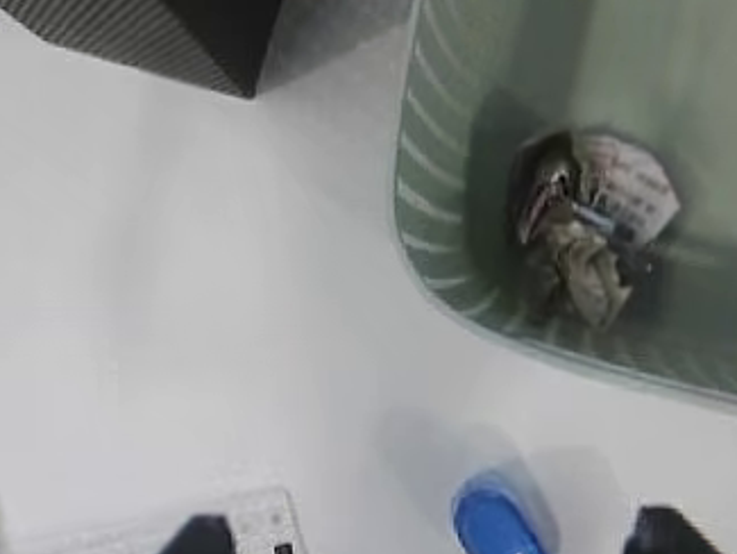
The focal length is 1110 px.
- Quick one: depth of the sage-green basket seen at (x=452, y=80)?
- 31.2 cm
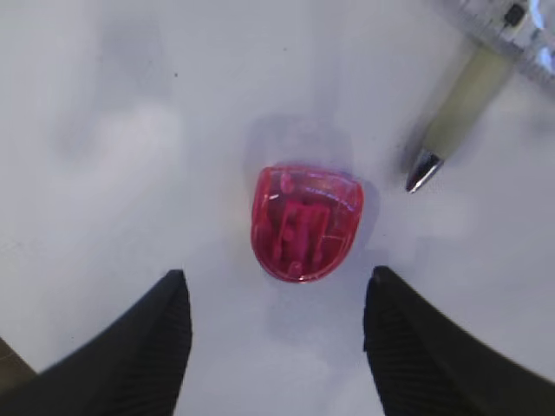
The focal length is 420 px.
- Quick one: depth of the pink translucent pencil sharpener seen at (x=306, y=223)?
- 14.5 cm
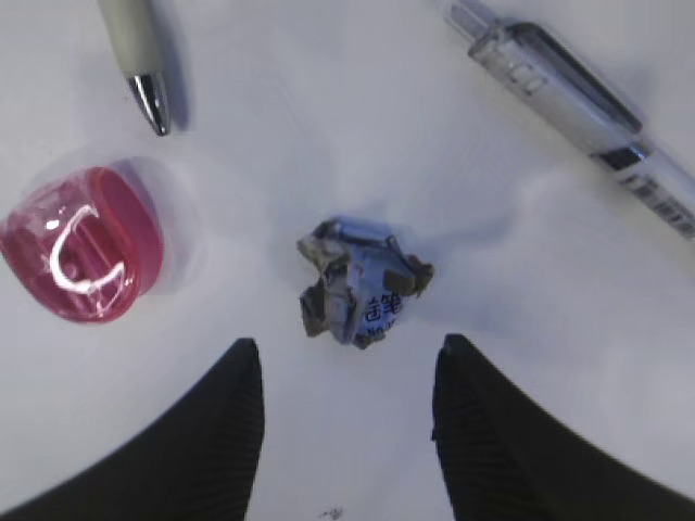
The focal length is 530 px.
- Quick one: depth of the crumpled paper wad seen at (x=361, y=282)?
- 14.4 cm
